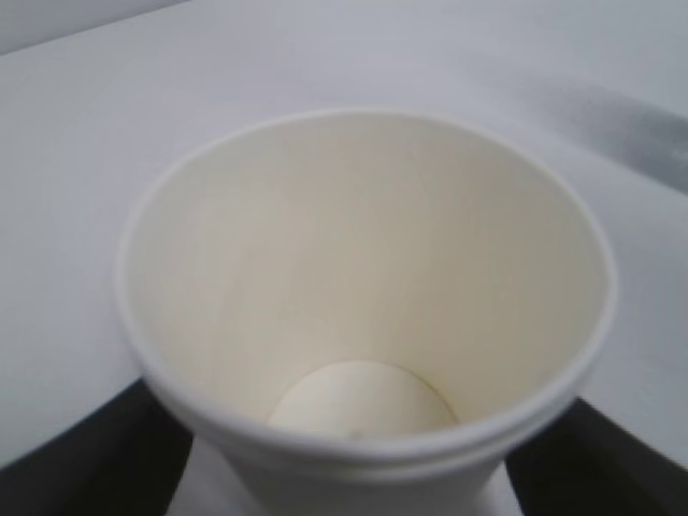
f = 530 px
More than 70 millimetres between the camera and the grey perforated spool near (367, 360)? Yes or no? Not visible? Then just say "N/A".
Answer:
N/A
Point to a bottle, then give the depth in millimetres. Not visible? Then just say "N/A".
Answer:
N/A
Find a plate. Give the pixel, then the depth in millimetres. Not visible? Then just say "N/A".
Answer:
N/A
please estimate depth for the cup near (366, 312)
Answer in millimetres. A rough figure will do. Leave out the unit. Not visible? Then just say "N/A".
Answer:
144
